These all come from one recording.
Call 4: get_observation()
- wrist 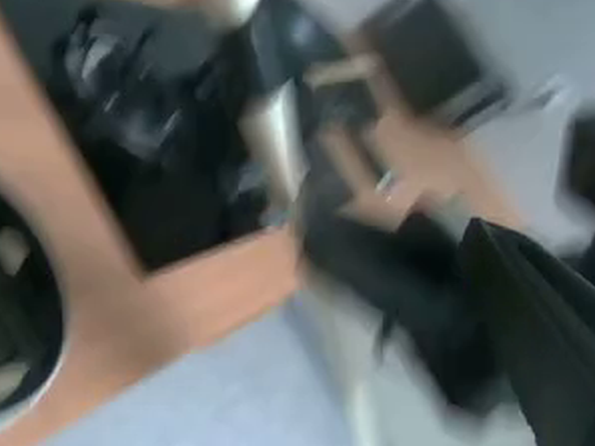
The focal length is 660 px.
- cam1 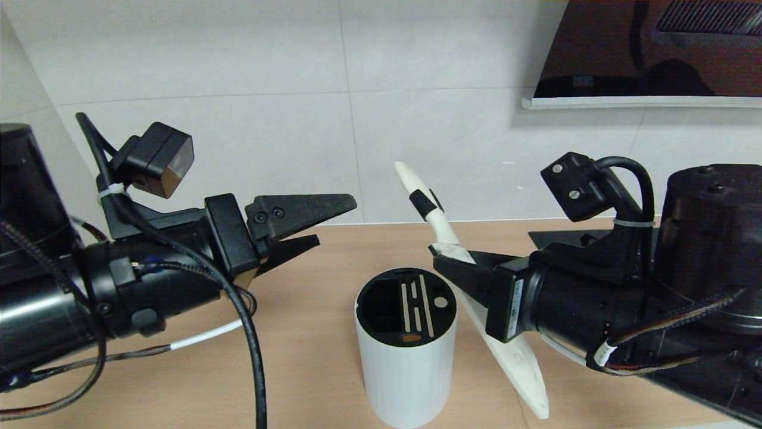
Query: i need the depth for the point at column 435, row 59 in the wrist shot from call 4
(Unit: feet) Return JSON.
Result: {"result_ft": 6.3}
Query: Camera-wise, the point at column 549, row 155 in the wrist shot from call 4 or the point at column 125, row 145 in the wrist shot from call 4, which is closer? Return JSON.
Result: {"result": "point at column 125, row 145 in the wrist shot from call 4"}
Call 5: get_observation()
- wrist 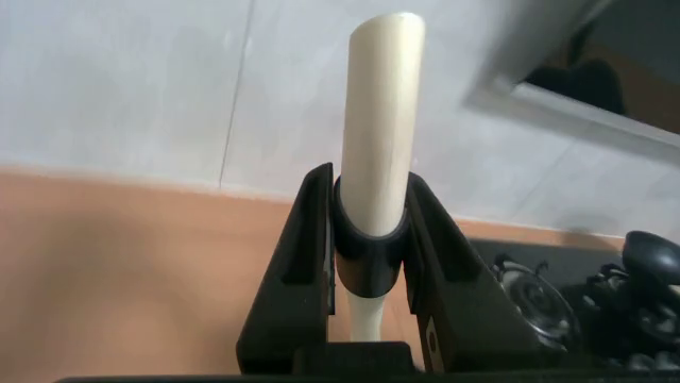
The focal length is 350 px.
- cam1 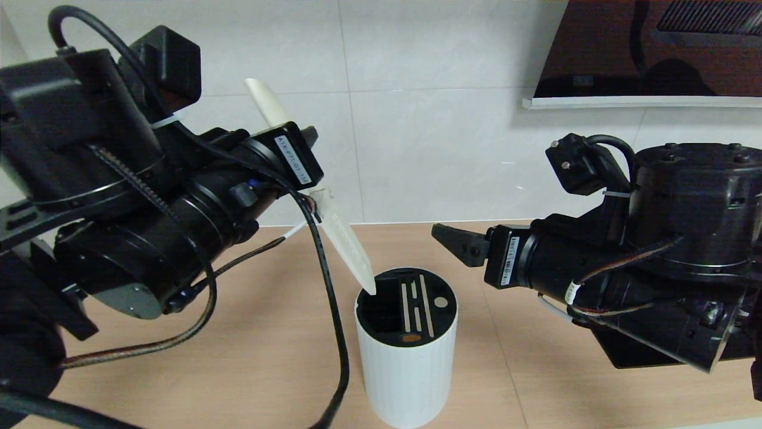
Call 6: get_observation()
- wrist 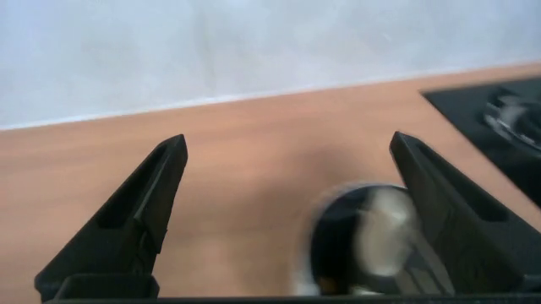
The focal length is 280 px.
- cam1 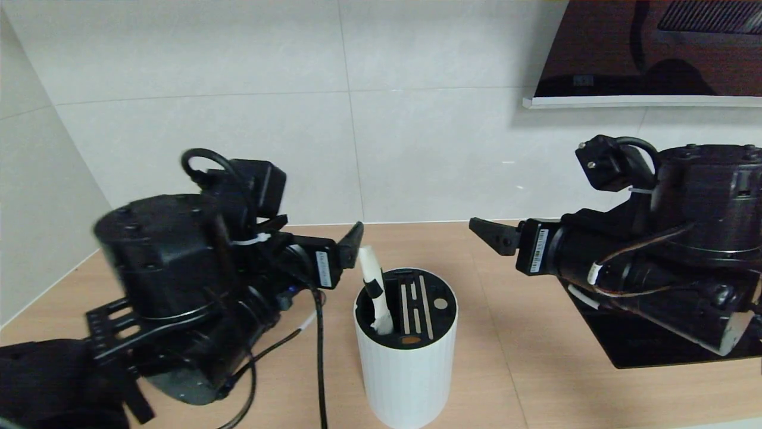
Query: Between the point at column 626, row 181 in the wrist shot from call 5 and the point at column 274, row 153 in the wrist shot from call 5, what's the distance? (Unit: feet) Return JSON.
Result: {"result_ft": 3.3}
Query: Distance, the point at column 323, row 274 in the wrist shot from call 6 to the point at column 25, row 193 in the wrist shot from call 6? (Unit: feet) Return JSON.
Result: {"result_ft": 1.7}
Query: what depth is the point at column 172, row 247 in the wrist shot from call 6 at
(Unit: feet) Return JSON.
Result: {"result_ft": 1.3}
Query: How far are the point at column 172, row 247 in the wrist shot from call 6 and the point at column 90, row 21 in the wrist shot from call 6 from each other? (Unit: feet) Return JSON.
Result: {"result_ft": 1.4}
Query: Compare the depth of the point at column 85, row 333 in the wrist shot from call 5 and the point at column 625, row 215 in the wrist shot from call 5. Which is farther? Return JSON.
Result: {"result": "point at column 625, row 215 in the wrist shot from call 5"}
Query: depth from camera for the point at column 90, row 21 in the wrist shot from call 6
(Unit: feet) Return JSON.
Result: {"result_ft": 1.5}
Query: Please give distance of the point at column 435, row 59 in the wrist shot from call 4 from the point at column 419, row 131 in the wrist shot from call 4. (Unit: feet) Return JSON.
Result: {"result_ft": 0.6}
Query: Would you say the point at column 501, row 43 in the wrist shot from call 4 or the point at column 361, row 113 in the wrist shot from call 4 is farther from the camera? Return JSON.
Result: {"result": "point at column 501, row 43 in the wrist shot from call 4"}
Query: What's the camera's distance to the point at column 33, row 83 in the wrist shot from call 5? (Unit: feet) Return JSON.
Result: {"result_ft": 1.6}
